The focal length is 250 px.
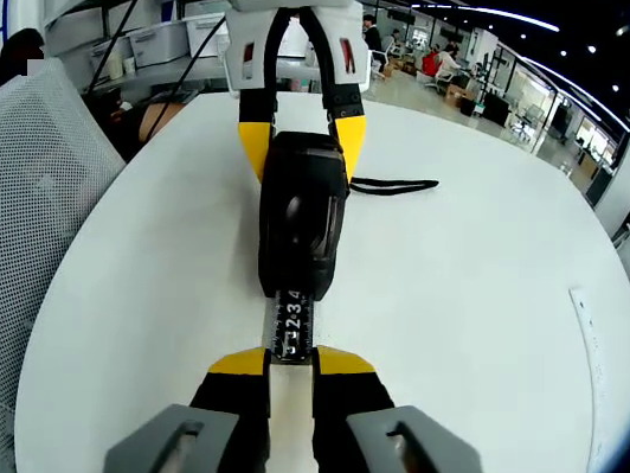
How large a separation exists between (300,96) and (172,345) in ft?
1.481

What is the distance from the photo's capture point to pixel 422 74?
12.782 feet

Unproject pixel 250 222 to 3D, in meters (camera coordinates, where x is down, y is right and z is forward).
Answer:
(-0.012, -0.053, 0.200)

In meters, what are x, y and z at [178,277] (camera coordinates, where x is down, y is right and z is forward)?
(0.030, -0.096, 0.156)

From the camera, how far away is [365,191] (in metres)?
0.242

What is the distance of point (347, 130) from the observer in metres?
0.150

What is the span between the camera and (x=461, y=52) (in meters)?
3.717

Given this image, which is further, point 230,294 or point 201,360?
point 230,294

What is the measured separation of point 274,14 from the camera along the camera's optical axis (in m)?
0.114

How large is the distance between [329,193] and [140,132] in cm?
90.6

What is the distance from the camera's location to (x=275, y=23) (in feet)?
0.390

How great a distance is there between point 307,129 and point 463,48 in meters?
6.179

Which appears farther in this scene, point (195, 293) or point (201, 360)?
point (195, 293)

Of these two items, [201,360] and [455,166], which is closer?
[201,360]

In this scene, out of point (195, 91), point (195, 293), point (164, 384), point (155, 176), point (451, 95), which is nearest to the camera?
point (164, 384)

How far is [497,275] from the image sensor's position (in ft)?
0.643

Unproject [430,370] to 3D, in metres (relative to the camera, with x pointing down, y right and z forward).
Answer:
(0.088, 0.078, 0.136)

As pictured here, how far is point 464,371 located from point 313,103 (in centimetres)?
44.0

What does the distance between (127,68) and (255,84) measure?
133.6 cm

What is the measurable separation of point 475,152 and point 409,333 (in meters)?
0.399

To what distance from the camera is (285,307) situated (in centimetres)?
13.4

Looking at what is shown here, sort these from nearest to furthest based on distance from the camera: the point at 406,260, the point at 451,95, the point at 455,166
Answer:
the point at 406,260, the point at 455,166, the point at 451,95

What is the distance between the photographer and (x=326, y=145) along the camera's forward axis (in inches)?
5.13
